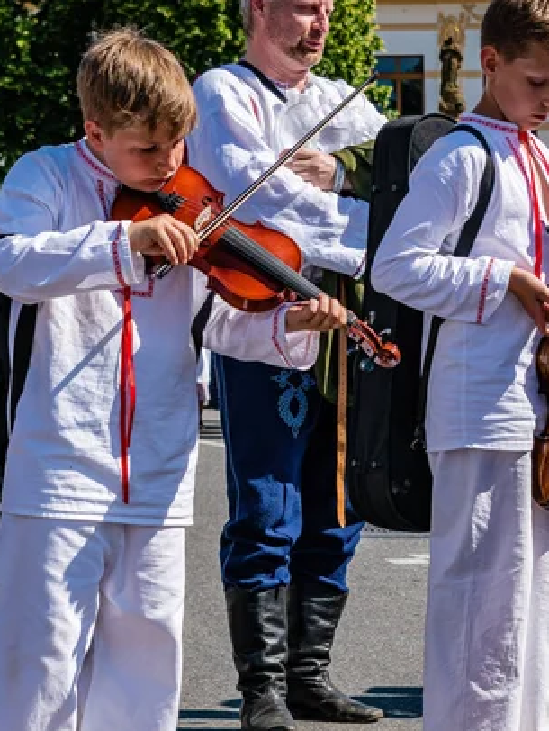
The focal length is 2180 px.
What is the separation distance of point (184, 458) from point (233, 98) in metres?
1.54

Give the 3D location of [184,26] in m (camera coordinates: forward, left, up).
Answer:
(36.11, 1.49, 5.62)

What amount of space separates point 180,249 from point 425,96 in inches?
1917

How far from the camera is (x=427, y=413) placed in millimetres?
5152

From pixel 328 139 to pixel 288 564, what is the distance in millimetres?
1204

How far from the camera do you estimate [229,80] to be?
5955 mm

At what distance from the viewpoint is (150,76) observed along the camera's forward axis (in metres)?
4.45

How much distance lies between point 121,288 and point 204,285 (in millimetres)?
253

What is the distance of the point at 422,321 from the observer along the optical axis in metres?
5.38

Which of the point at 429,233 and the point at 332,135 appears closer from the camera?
the point at 429,233

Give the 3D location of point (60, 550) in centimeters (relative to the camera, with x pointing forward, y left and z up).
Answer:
(449, 44, -38)

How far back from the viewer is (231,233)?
4563 millimetres

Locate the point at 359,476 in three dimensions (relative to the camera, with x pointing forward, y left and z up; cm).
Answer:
(537, -21, -27)

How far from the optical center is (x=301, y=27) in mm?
5916

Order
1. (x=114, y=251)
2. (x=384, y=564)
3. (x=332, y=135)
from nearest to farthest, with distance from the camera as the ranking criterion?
(x=114, y=251)
(x=332, y=135)
(x=384, y=564)

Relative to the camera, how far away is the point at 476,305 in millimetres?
4986

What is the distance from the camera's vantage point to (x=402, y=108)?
5195 centimetres

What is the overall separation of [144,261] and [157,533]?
0.60m

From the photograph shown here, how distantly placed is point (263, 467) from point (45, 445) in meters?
1.53

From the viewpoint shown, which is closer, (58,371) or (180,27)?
(58,371)

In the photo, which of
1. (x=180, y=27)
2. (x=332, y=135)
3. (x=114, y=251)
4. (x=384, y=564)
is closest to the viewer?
(x=114, y=251)

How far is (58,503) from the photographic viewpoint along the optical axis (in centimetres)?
449

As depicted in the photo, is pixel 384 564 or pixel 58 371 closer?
pixel 58 371
